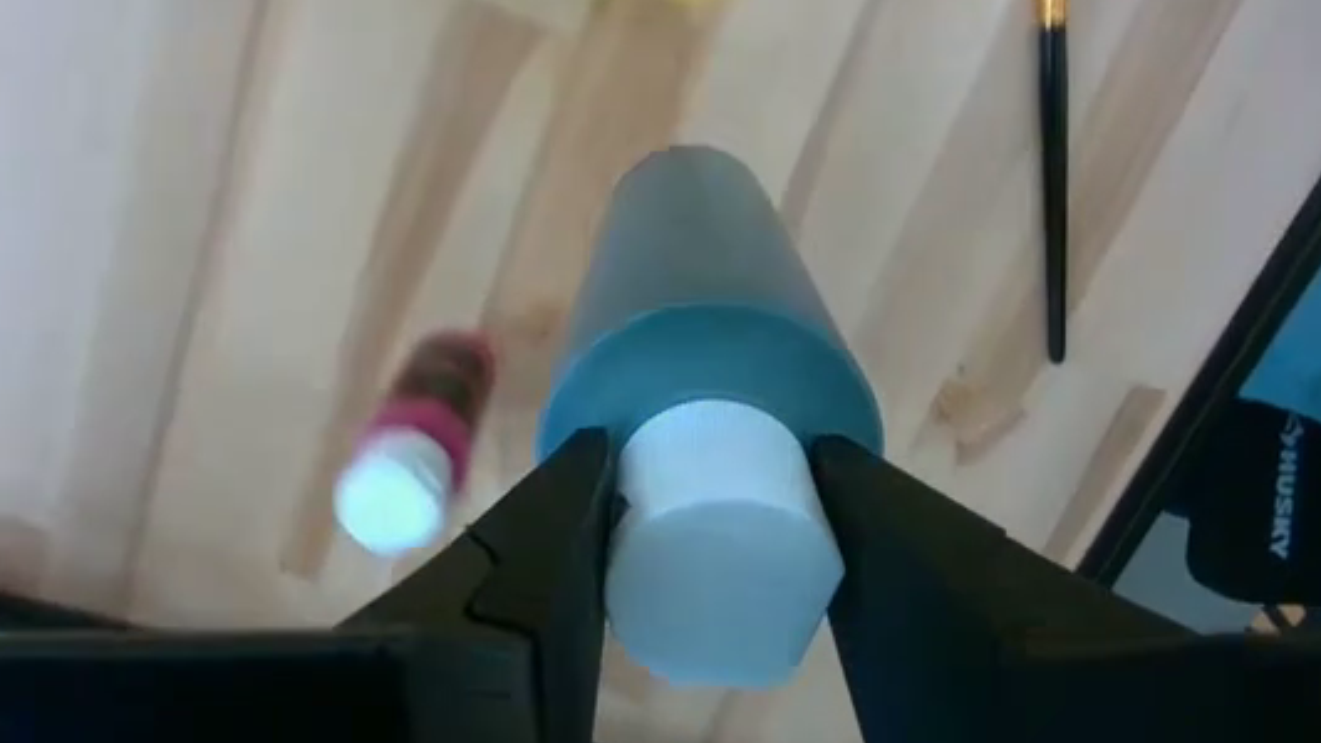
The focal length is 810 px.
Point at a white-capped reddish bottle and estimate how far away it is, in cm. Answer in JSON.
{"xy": [400, 481], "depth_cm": 20.8}
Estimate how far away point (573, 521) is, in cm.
7.8
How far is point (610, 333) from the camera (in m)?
0.108
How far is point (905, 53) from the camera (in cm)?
27.5
